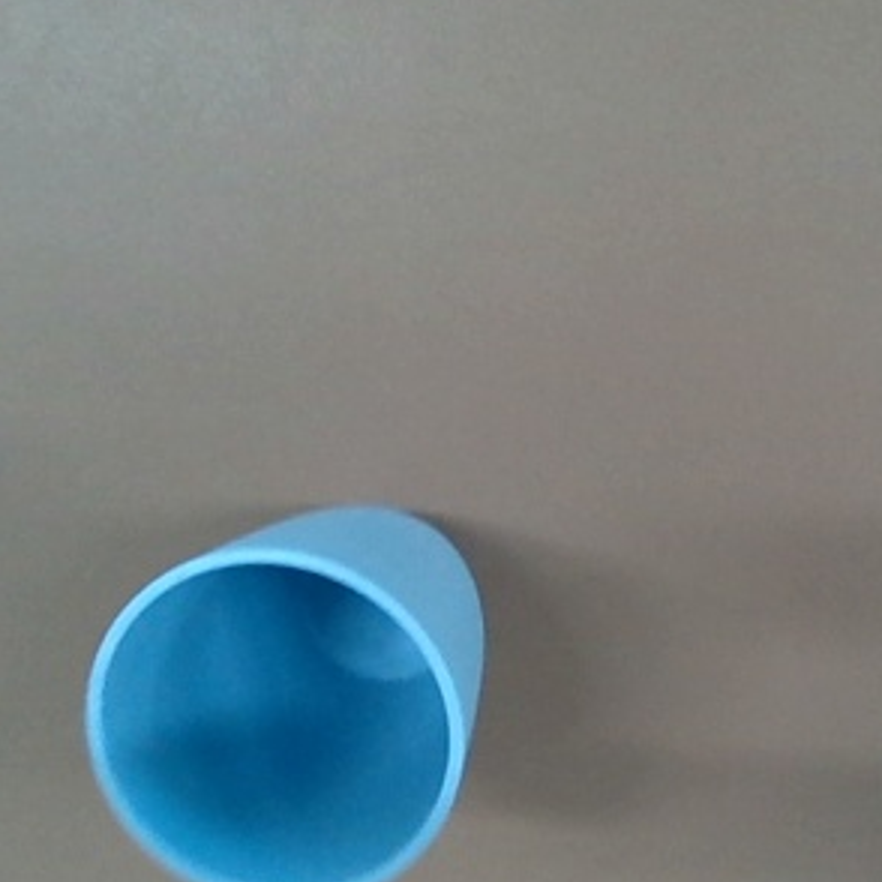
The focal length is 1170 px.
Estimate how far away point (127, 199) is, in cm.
31.9
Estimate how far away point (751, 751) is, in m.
0.34
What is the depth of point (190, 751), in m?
0.26
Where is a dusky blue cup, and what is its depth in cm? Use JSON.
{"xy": [283, 691], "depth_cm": 30.8}
